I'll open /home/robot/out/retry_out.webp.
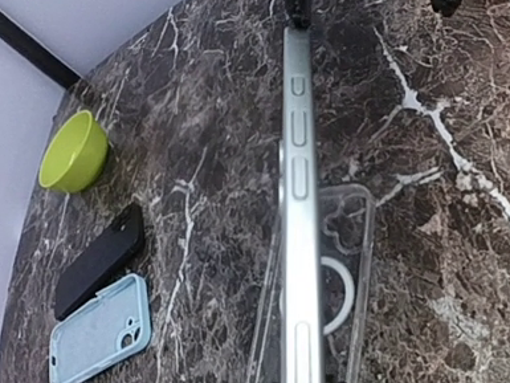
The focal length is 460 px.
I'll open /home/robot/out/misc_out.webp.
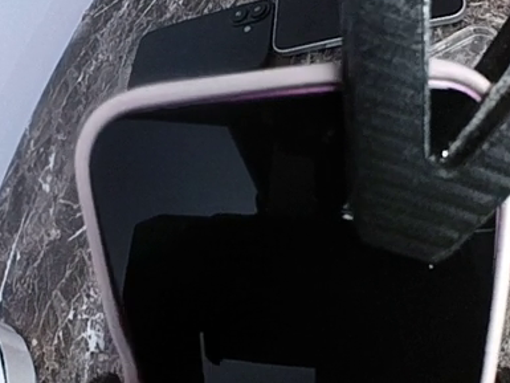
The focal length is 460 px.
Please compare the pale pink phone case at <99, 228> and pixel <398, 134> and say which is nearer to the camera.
Pixel <398, 134>.
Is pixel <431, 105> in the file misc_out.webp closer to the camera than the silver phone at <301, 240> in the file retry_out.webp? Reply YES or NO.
YES.
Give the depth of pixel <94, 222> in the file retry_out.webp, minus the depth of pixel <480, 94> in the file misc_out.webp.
454mm.
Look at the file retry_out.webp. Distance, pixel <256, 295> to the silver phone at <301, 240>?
About 244mm.
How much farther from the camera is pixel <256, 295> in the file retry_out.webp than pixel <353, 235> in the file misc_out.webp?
251mm.
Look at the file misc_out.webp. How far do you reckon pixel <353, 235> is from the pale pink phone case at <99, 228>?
About 46mm.
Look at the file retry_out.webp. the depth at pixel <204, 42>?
About 556mm.
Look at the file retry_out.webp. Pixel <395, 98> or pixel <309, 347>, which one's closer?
Pixel <309, 347>.
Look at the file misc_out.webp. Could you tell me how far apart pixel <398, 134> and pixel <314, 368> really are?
About 49mm.
